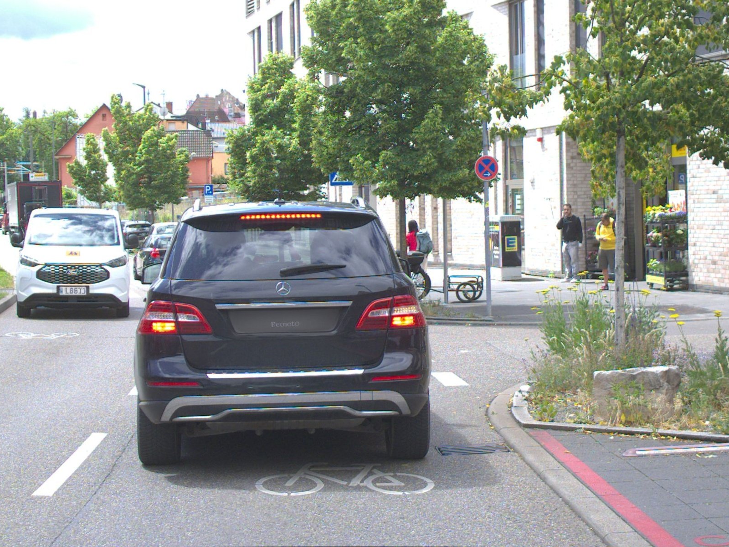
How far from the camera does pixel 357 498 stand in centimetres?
901

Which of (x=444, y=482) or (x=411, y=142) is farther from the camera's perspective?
(x=411, y=142)

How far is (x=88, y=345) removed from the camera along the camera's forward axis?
69.1ft

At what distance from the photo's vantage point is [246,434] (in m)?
9.56

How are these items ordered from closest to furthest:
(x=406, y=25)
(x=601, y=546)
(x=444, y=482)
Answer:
(x=601, y=546) → (x=444, y=482) → (x=406, y=25)

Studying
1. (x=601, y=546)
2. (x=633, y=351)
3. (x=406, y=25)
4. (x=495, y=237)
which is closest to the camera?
(x=601, y=546)

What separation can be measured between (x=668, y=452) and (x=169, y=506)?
3477 millimetres

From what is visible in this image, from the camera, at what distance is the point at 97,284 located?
2702 cm

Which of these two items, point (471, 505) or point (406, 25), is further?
point (406, 25)

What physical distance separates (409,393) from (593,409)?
3.12 metres

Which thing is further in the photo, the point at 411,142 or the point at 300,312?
the point at 411,142

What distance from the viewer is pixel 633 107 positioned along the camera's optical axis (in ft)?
40.2

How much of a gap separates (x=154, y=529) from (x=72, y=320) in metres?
18.8

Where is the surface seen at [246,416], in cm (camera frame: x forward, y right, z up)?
(920, -70, -84)

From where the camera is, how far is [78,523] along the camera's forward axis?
8.41 m

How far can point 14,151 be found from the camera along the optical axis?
4073cm

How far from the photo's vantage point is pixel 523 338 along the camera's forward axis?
22344mm

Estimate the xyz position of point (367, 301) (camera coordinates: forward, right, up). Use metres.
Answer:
(9.31, 0.02, -0.17)

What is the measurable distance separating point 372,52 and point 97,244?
5847 millimetres

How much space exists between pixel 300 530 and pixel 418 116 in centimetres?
1906

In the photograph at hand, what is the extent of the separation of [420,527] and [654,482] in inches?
73.8

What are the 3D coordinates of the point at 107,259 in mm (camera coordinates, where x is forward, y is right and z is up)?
(27159, -4481, 244)

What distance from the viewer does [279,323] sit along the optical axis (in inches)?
368
